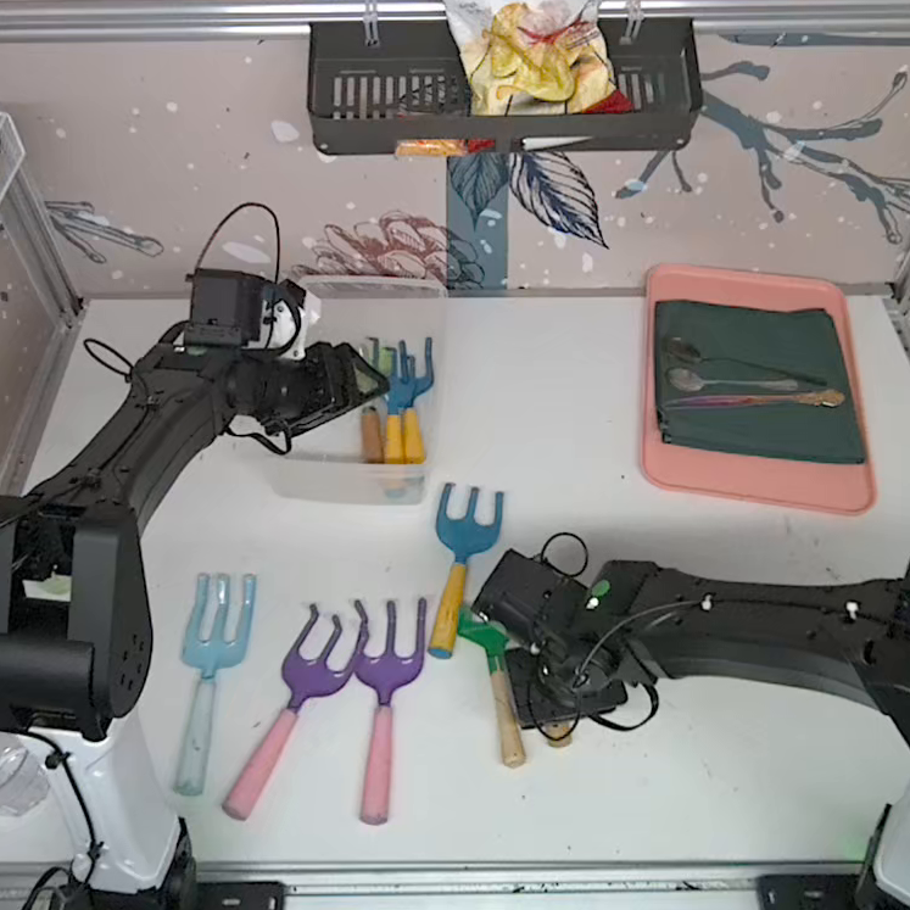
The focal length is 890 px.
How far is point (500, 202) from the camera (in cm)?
119.9
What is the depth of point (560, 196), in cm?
118.4
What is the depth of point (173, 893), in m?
0.661
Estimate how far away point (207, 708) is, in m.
0.867
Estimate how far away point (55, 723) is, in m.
0.531
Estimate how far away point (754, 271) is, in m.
1.259
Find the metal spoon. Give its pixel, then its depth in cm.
(682, 378), 111.0 cm
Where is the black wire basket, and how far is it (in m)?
(367, 83), 0.962 m
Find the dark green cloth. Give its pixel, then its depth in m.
(730, 380), 1.131 m
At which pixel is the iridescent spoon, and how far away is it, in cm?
(832, 396), 110.7 cm
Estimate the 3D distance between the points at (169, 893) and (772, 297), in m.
1.001
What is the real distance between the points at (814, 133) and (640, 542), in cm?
56.7
